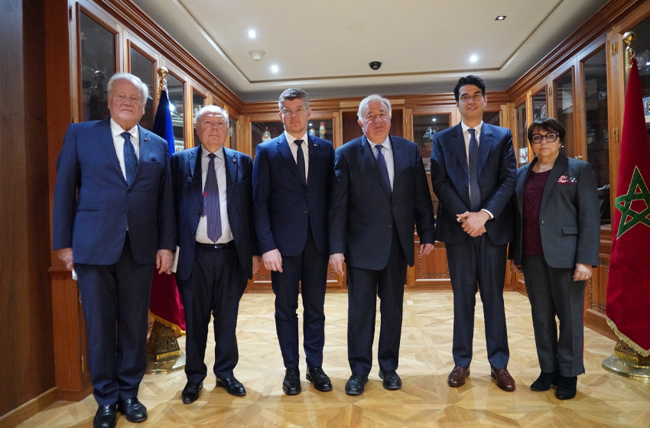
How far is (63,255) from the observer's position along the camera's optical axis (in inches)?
70.2

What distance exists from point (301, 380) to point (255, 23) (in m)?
2.91

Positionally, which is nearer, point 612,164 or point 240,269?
point 240,269

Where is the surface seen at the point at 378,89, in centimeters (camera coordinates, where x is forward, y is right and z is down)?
(535, 71, -166)

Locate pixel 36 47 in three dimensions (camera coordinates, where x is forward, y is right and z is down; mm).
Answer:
(2096, -1504, -866)

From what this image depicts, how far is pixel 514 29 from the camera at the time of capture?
370 cm

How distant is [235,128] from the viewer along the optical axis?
5312 mm

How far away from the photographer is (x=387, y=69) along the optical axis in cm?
469

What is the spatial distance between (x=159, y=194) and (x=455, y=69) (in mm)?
3926

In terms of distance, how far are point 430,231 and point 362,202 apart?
418mm

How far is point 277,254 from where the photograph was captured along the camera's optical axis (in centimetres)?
201

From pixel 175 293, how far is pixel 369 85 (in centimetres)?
375

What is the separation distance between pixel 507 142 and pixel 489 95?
3241 millimetres

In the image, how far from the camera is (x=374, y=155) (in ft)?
6.93

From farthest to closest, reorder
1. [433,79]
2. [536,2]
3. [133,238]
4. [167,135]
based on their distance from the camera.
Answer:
1. [433,79]
2. [536,2]
3. [167,135]
4. [133,238]

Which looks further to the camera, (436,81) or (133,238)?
(436,81)

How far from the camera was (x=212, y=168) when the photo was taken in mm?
2090

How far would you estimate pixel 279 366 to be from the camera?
8.41ft

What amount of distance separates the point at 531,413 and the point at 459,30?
3209mm

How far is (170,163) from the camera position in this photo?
2.13 meters

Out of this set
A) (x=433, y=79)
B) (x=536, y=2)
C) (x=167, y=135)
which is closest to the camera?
(x=167, y=135)

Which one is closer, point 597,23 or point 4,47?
point 4,47

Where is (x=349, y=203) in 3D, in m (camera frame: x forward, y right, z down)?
(2.11, 0.13, -0.05)
